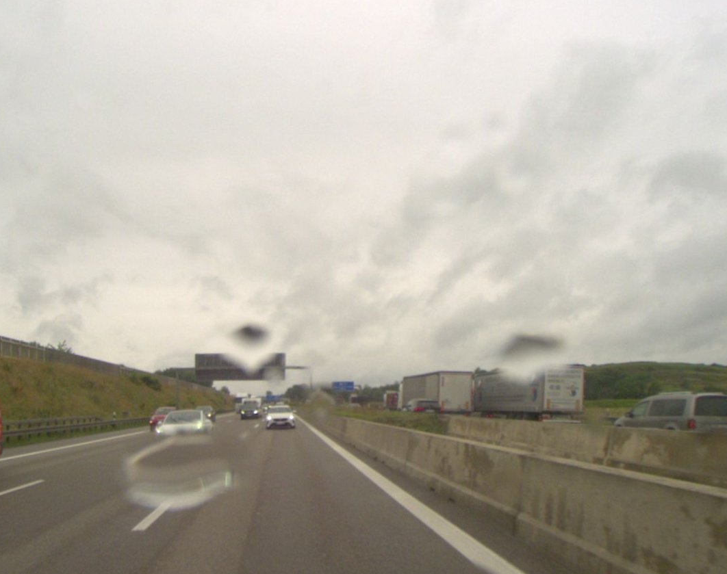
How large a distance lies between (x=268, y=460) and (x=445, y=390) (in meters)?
29.7

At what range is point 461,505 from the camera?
843 cm

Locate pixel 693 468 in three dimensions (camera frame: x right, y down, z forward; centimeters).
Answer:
(508, 292, 1030)

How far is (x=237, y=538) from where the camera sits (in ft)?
23.4

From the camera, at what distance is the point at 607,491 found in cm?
1092

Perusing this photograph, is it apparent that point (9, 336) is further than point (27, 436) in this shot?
Yes

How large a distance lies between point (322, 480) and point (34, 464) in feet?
33.9

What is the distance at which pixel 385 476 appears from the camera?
43.5ft

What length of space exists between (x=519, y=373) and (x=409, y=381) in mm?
15798

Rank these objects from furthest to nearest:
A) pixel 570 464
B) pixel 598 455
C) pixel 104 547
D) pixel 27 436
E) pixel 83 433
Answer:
pixel 83 433 > pixel 27 436 > pixel 570 464 > pixel 598 455 > pixel 104 547

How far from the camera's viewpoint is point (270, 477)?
13401 mm

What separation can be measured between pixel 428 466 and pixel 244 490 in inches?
137

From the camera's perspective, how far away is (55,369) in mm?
56544

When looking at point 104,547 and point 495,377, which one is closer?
point 104,547

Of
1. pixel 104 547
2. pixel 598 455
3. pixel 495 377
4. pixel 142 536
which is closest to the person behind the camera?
pixel 104 547

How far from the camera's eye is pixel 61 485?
12.3m

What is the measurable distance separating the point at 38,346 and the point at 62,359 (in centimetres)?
782

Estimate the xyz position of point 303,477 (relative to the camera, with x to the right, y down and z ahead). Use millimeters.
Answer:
(-1383, 4173, 13089)

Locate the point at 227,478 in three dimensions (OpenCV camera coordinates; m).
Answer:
(-3.08, 4.23, 13.03)

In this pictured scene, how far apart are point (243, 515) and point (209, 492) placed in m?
2.55

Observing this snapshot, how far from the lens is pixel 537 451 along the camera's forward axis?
16106mm

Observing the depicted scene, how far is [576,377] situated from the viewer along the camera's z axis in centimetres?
3937
